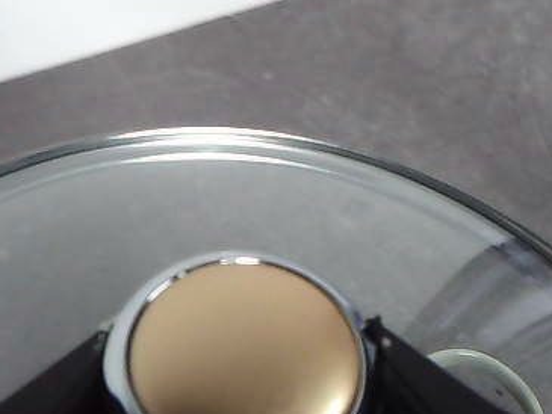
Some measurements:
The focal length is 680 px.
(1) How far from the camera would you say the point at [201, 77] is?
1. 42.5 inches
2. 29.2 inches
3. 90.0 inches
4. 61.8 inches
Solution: 2. 29.2 inches
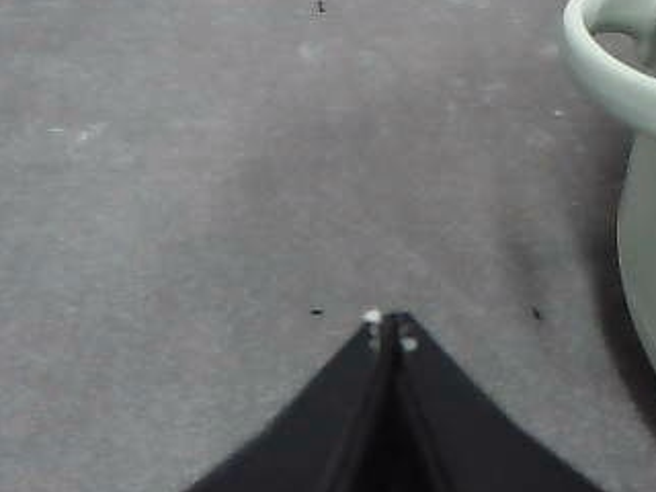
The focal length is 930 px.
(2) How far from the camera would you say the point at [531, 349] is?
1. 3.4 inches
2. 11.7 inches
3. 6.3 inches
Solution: 2. 11.7 inches
